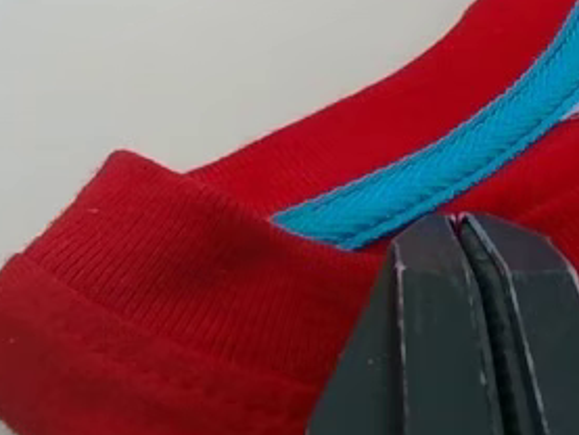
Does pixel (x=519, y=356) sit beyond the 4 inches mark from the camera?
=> No.
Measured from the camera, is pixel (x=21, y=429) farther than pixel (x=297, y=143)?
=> No.
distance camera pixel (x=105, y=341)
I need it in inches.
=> 3.6 inches.
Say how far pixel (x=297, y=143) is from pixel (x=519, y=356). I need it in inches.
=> 2.4 inches.
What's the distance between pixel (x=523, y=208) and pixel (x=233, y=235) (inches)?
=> 1.5 inches.
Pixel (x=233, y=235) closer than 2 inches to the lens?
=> No.
